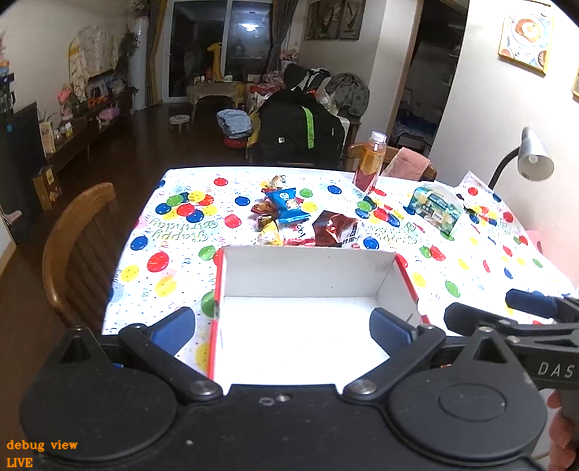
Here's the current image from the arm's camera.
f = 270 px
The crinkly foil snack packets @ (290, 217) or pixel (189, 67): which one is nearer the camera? crinkly foil snack packets @ (290, 217)
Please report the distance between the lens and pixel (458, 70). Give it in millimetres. 1001
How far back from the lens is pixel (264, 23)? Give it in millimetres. 3574
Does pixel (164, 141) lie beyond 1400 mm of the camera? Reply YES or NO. YES
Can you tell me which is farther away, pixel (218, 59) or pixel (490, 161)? pixel (218, 59)
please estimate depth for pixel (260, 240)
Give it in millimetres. 520
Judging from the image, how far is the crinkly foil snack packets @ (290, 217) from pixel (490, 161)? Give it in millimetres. 1085
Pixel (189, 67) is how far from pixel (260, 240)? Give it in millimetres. 4963
